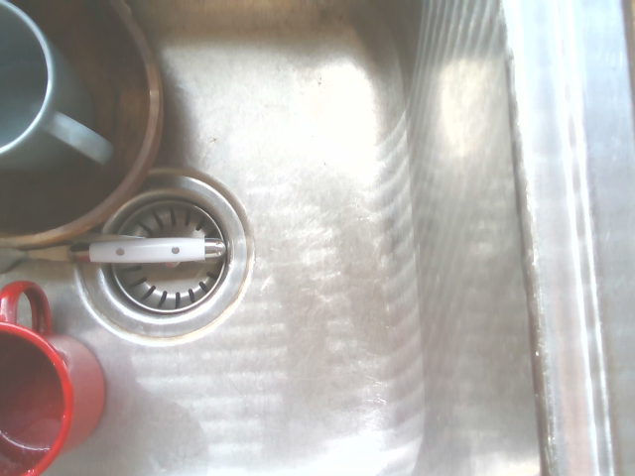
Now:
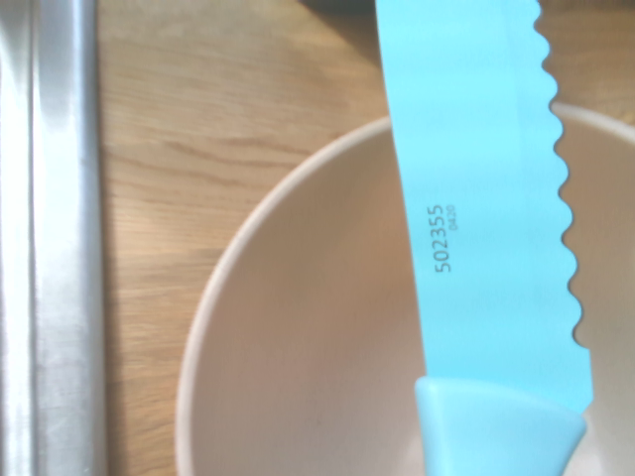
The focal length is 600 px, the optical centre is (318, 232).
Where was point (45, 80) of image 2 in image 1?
out of view
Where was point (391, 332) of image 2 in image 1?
out of view
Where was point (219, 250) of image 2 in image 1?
out of view
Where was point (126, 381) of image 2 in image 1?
out of view
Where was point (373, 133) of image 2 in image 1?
out of view
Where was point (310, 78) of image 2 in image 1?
out of view
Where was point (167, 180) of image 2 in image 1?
out of view
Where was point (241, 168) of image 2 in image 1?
out of view
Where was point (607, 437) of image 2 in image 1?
out of view
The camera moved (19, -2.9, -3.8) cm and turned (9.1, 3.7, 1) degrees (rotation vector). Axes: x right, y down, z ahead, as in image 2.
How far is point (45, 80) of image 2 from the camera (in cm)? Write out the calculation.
Match in image 1: out of view, so can't triangulate
Estimated depth ≈ 26.8 cm
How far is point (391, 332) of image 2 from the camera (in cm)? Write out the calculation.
Match in image 1: out of view, so can't triangulate
Estimated depth ≈ 25.6 cm
